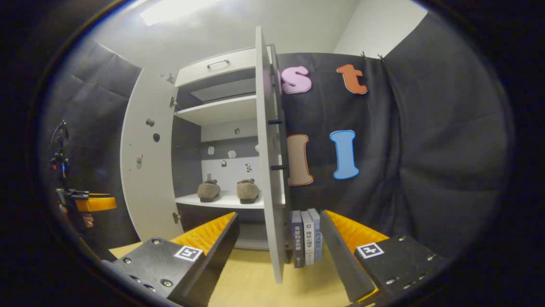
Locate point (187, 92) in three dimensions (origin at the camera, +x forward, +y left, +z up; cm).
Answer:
(69.5, 46.9, 37.3)

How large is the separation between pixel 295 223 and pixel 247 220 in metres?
0.401

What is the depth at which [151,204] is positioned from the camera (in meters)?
0.422

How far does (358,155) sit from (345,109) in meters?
0.318

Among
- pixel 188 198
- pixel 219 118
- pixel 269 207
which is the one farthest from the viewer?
pixel 219 118

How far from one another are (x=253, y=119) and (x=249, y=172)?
34.1 cm

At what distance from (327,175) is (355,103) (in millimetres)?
529

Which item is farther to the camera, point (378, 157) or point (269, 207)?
point (378, 157)

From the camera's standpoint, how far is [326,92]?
0.825m

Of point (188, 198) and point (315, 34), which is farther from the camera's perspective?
point (315, 34)

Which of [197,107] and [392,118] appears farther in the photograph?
[392,118]

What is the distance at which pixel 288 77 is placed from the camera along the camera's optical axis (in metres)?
0.854

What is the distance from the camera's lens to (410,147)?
0.665 meters

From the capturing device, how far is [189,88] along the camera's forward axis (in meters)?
0.661

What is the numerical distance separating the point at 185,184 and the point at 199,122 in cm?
40.0

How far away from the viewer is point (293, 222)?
0.486 m

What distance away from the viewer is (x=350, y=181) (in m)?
0.793

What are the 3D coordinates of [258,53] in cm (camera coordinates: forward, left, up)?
(29.5, 3.6, 27.0)

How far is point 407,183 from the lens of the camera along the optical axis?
26.20 inches

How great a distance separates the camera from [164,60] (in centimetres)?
131.2

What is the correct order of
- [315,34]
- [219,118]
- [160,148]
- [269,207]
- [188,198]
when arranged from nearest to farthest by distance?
[269,207] → [160,148] → [188,198] → [219,118] → [315,34]

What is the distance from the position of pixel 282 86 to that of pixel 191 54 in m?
1.814

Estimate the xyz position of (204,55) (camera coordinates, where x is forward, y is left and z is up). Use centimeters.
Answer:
(165.6, 99.9, 160.3)
